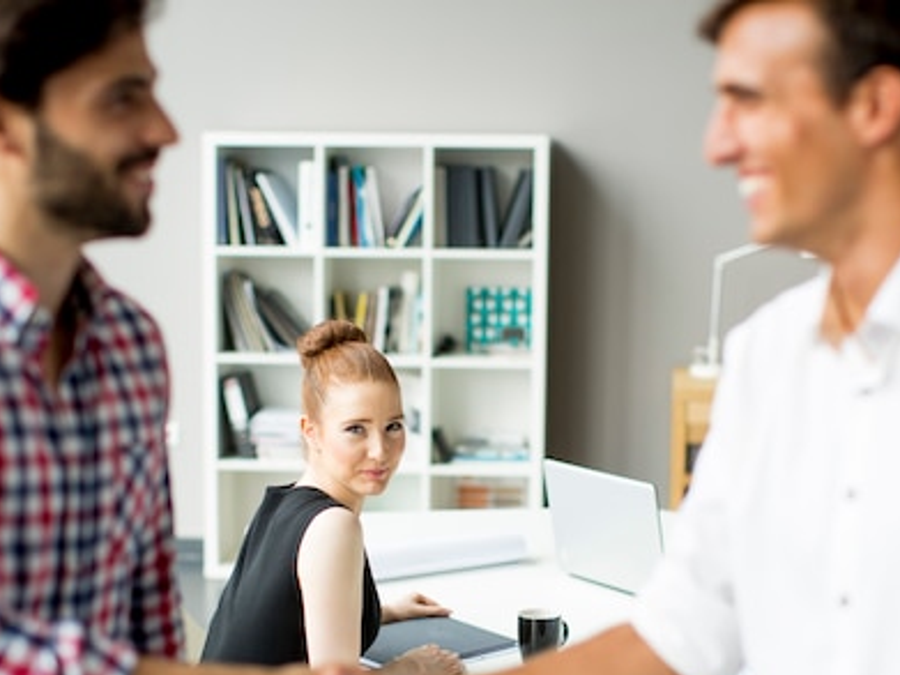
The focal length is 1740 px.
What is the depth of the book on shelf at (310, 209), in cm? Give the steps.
Edge pixels: (310, 160), (310, 248)
True size: about 34.9 cm
Size in the image = 248 - 160 = 88 px
Depth = focal length * true size / size in the image = 1740 * 34.9 / 88 = 690.1 cm
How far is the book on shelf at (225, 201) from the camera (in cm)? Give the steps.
Edge pixels: (224, 157), (227, 245)
True size: about 34.6 cm
Size in the image = sqrt((227 - 224)^2 + (245 - 157)^2) = 88 px
Depth = focal length * true size / size in the image = 1740 * 34.6 / 88 = 684.1 cm
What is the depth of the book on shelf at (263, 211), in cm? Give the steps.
Edge pixels: (243, 170), (276, 245)
True size: about 32.6 cm
Size in the image = sqrt((276 - 243)^2 + (245 - 170)^2) = 82 px
Depth = focal length * true size / size in the image = 1740 * 32.6 / 82 = 691.8 cm
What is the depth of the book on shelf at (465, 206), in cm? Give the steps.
Edge pixels: (462, 164), (464, 247)
True size: about 32.9 cm
Size in the image = sqrt((464 - 462)^2 + (247 - 164)^2) = 83 px
Depth = focal length * true size / size in the image = 1740 * 32.9 / 83 = 689.7 cm
